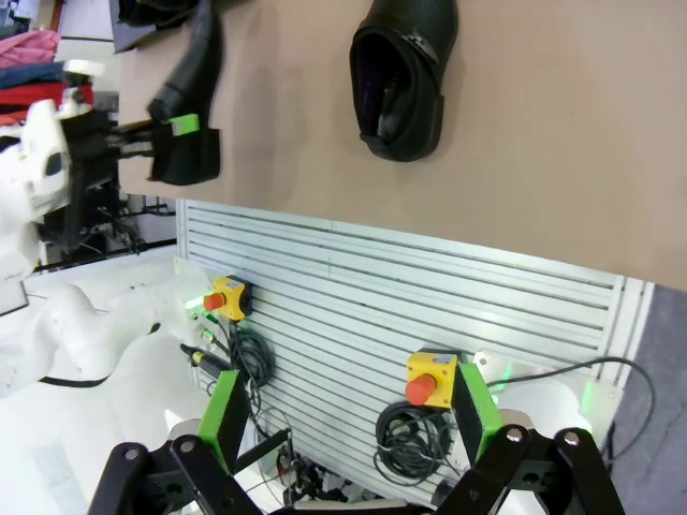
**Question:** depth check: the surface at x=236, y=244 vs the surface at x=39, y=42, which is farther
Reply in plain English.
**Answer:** The surface at x=39, y=42 is deeper.

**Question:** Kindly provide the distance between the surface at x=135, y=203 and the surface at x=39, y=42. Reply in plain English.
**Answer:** Looks like 1.457 m.

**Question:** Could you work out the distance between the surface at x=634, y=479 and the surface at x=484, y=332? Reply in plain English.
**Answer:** Roughly 1.226 m in a straight line.

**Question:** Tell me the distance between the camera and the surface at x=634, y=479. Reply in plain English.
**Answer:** Around 1.012 m.

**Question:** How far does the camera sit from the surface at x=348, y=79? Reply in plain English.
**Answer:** 0.458 m.

